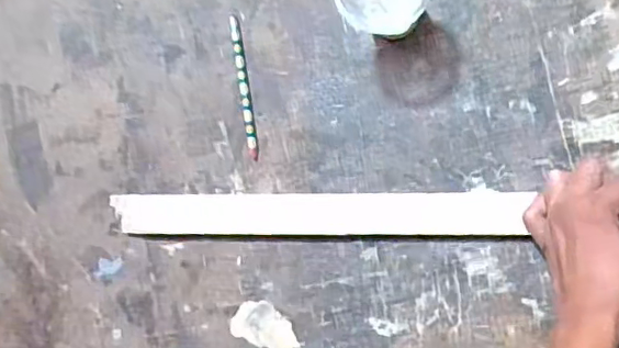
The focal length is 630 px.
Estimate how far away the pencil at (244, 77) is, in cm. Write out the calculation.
Opposite edges: (233, 13), (254, 160)
Physical span across the view ≈ 13.0 cm
Span in pixels = √((254 − 233)² + (160 − 13)²) = 148 px
Depth = focal length × physical span / span in pixels = 630 × 13.0 / 148 = 55.3 cm
